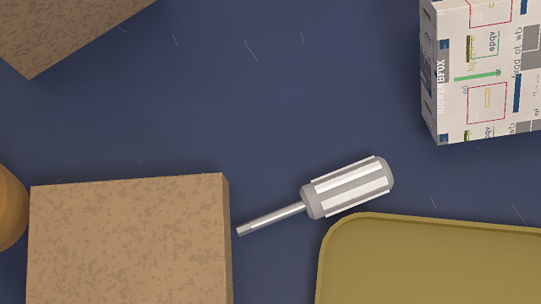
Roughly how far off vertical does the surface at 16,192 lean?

6°

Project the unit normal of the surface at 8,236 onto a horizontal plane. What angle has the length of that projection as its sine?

82°

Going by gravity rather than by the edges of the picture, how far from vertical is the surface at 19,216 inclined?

7°

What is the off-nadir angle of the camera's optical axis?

16°

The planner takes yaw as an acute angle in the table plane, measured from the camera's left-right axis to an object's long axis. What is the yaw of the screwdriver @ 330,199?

21°

